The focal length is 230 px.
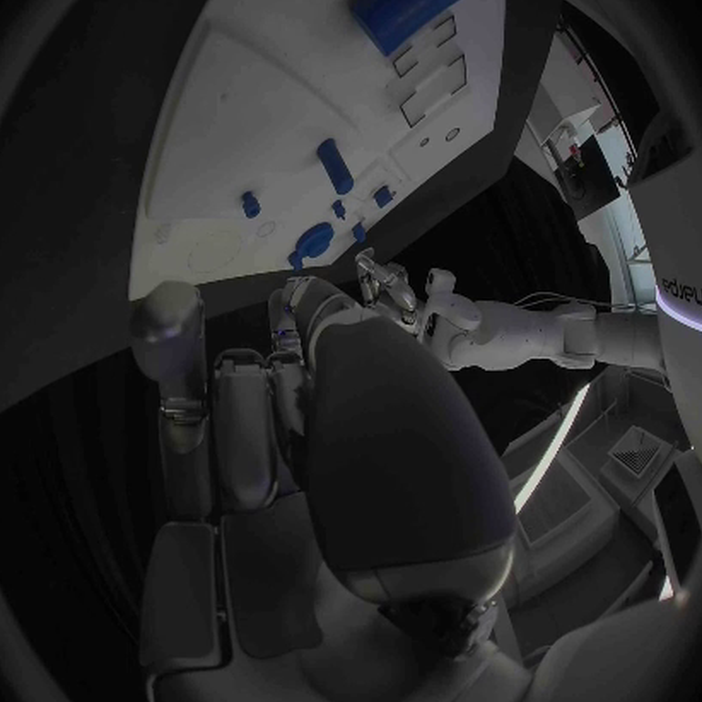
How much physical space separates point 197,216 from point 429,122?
9.47 inches

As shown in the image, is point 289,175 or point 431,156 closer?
point 289,175

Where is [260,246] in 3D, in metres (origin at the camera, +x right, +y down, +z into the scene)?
(-0.108, -0.101, 0.254)

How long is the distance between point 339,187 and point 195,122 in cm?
10.6

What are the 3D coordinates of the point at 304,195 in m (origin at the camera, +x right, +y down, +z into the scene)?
(-0.045, -0.124, 0.207)

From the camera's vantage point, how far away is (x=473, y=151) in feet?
1.094

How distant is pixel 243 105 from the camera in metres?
0.089

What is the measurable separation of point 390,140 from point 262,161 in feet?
0.494

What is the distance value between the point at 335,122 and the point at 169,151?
0.382ft

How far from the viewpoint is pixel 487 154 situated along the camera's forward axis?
0.374 metres

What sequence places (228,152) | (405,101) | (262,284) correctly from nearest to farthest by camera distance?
(228,152) < (405,101) < (262,284)

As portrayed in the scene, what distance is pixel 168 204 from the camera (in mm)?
106

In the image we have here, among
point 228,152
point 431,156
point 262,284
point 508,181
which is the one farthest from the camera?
point 508,181

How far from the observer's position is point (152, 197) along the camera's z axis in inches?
3.68

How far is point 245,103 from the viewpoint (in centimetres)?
8.9

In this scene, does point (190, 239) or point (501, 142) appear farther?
point (501, 142)

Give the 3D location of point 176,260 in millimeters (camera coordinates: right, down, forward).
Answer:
(-163, -69, 172)

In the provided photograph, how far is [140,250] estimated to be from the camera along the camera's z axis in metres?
0.129

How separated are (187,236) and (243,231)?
0.204 feet

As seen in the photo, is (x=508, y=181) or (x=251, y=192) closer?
(x=251, y=192)

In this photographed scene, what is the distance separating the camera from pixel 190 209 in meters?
0.124

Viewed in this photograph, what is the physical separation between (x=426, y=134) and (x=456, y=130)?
2.52 inches

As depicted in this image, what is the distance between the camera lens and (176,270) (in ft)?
0.602
